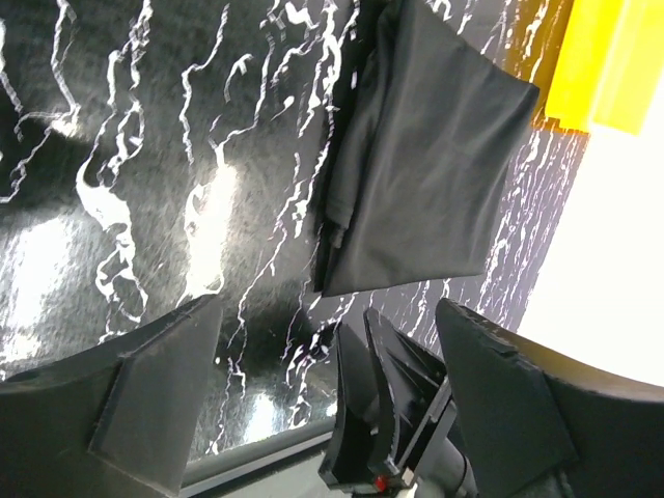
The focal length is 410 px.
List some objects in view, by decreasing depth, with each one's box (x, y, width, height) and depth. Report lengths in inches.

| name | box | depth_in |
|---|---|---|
| yellow plastic object | [545, 0, 119, 134] | 27.0 |
| black folded cloth | [323, 0, 215, 296] | 12.8 |

